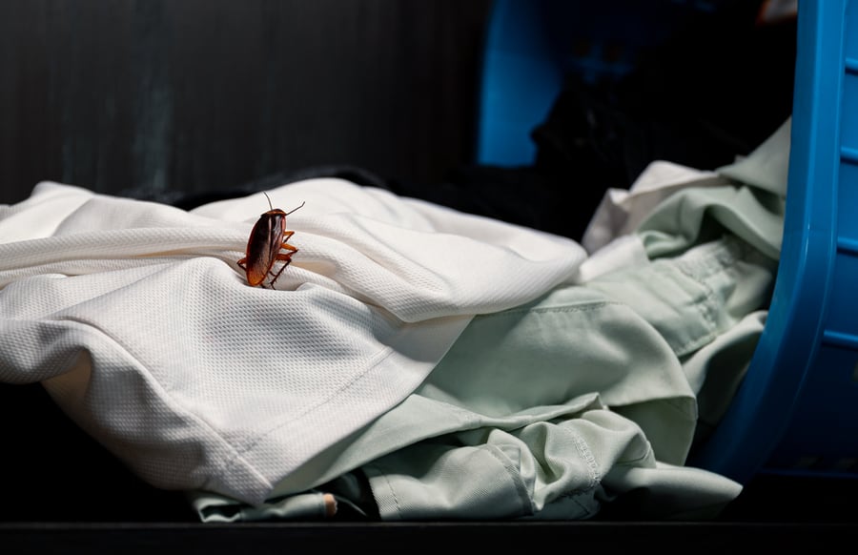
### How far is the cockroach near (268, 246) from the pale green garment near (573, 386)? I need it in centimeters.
17.7 centimeters

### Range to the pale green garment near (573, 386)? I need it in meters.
0.625 meters

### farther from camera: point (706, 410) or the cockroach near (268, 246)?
point (706, 410)

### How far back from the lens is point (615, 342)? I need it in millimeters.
628 millimeters

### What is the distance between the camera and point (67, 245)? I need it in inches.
21.8 inches

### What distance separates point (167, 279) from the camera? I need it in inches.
21.0 inches

